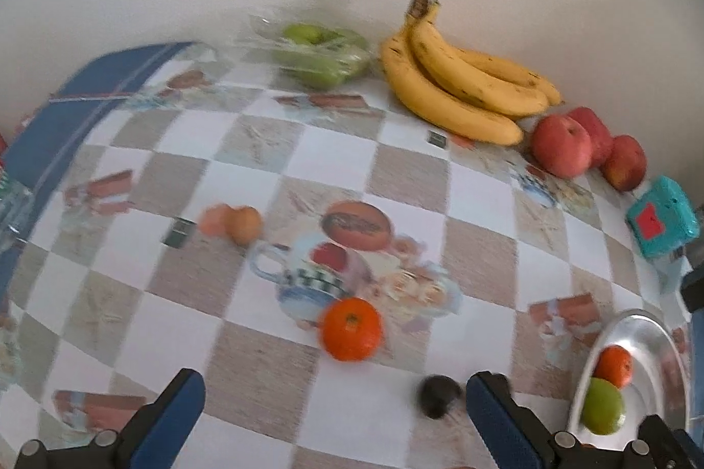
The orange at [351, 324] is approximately 0.035 m in width.
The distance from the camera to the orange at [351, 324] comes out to 0.171 m.
